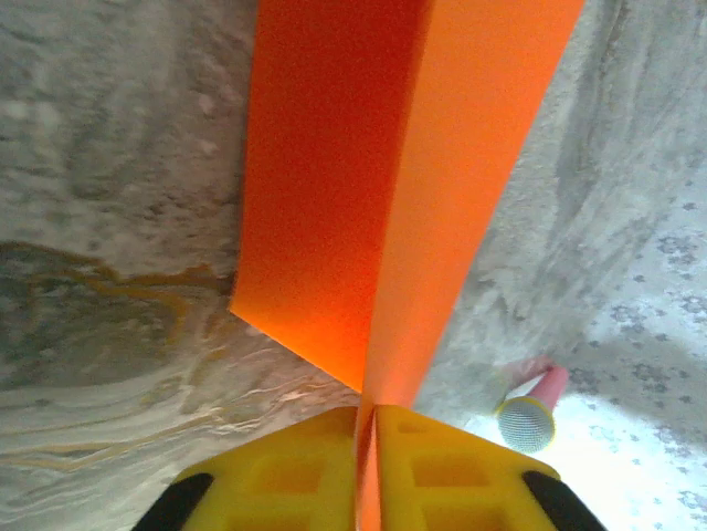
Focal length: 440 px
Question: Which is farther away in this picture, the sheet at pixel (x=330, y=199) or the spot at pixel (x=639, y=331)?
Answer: The spot at pixel (x=639, y=331)

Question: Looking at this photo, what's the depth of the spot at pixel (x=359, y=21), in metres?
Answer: About 0.062m

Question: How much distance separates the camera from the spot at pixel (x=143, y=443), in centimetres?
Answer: About 9.5cm

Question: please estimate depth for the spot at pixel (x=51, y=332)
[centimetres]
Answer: About 6.8cm

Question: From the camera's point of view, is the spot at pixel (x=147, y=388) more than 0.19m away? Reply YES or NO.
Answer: NO

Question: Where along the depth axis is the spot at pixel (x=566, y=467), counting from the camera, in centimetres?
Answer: About 65.1cm

